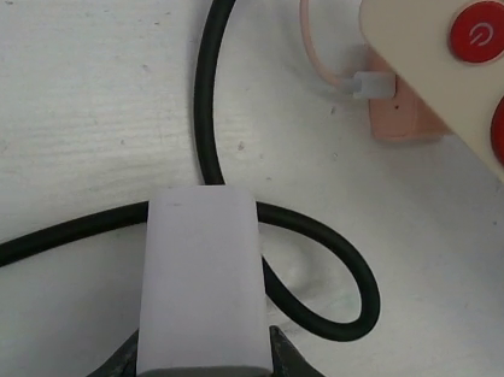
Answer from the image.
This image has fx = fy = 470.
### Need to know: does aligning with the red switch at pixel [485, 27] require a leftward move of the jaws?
Nope

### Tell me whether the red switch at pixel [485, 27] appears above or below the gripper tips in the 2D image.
In the 2D image, the red switch at pixel [485, 27] is above the gripper tips.

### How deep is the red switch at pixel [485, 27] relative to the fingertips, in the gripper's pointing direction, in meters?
It's 0.048 m.

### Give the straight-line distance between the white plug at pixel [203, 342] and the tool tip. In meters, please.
Roughly 0.045 m.

